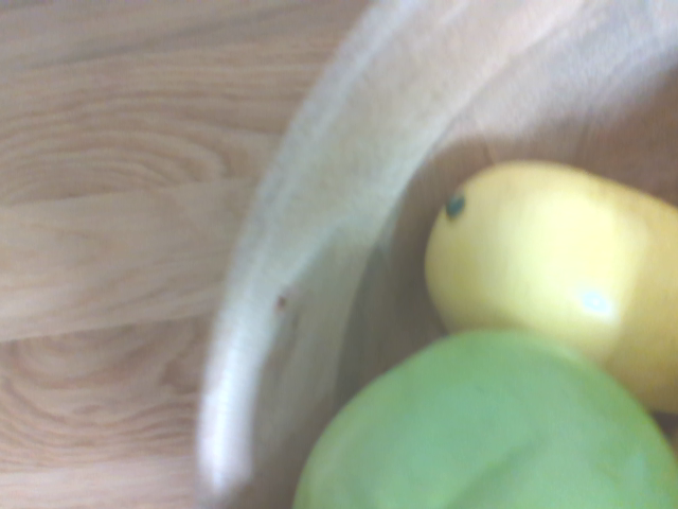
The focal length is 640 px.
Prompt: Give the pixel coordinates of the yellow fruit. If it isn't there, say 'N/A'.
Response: (552, 269)

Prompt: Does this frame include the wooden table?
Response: Yes.

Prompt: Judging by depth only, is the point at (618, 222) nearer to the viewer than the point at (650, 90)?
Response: Yes.

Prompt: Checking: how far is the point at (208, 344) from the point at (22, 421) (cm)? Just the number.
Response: 7.5

